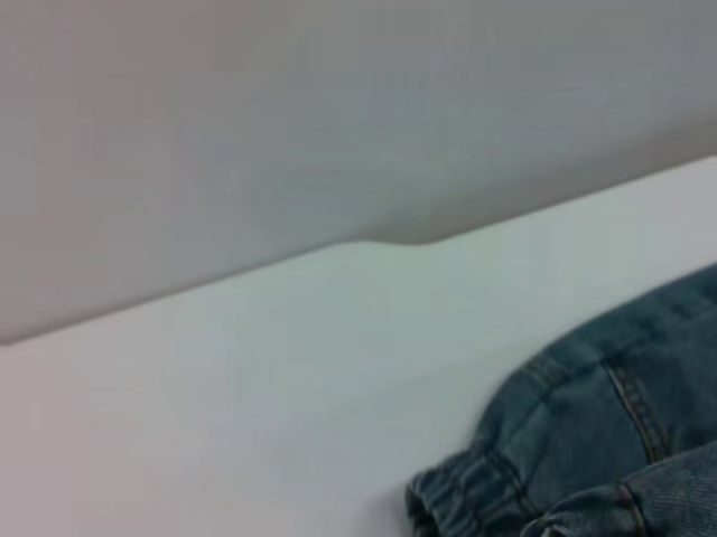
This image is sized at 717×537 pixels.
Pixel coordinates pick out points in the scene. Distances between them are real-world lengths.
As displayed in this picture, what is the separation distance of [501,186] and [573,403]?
187 millimetres

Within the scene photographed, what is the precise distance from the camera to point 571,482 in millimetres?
281

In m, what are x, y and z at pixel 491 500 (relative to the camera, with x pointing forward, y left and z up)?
(0.276, -0.056, -0.092)

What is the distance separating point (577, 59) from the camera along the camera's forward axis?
0.40 meters

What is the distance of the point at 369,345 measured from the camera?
0.36 m

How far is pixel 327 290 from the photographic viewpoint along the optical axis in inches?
15.64

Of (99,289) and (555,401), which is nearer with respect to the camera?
(555,401)

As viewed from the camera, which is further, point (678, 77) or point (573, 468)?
point (678, 77)

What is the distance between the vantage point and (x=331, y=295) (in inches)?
15.49

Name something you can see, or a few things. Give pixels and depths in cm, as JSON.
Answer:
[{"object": "gathered waistband", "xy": [481, 492], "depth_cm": 27.8}]

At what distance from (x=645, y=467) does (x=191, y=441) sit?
205 millimetres

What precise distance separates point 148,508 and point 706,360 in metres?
0.26

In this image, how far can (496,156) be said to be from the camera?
0.43m

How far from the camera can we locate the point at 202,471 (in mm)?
321

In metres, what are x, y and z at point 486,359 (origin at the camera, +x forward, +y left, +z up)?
(0.339, -0.067, -0.044)

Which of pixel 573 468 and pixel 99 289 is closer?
pixel 573 468

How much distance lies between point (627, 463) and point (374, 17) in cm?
23.8

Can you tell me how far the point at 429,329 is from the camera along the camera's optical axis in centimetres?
35.9
